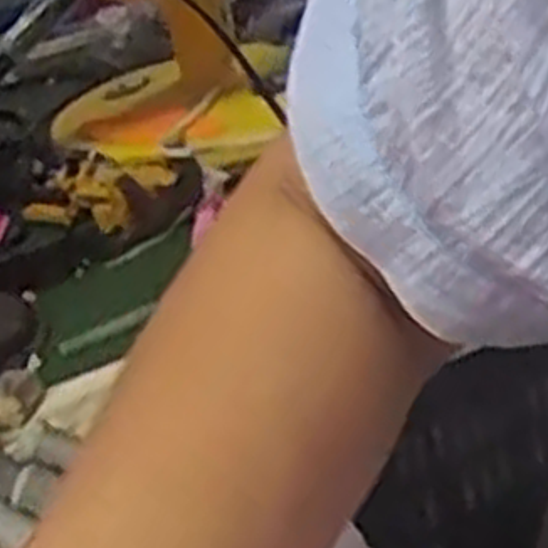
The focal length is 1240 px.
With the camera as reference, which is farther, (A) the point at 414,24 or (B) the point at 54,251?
(B) the point at 54,251

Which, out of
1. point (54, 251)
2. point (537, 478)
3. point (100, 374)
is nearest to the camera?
point (100, 374)

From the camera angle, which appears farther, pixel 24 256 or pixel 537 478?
pixel 537 478

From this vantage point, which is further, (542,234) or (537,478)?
(537,478)

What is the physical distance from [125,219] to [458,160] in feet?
1.421

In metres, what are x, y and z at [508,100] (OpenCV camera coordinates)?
(0.060, -0.044, 0.314)

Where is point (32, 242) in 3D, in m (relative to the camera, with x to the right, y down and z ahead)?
(-0.141, -0.019, 0.744)

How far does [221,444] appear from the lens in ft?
1.091

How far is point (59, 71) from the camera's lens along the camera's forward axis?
1001 millimetres

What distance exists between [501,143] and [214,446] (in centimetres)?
10.8

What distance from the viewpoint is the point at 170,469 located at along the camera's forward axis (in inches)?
12.66

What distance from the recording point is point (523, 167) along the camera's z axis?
1.037ft

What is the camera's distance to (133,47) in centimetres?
101.3

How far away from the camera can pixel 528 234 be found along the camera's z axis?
0.320m

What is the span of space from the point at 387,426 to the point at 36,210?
444 millimetres

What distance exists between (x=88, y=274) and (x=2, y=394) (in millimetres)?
148

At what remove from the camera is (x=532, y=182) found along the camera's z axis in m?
0.317

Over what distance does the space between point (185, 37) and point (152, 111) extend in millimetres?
72

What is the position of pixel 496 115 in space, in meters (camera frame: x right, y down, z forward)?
(0.058, -0.041, 0.317)

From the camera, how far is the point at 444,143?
318mm

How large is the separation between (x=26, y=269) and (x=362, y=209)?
0.394 metres

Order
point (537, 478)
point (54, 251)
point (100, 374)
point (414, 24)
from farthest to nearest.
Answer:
1. point (537, 478)
2. point (54, 251)
3. point (100, 374)
4. point (414, 24)

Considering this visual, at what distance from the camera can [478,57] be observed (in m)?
0.315
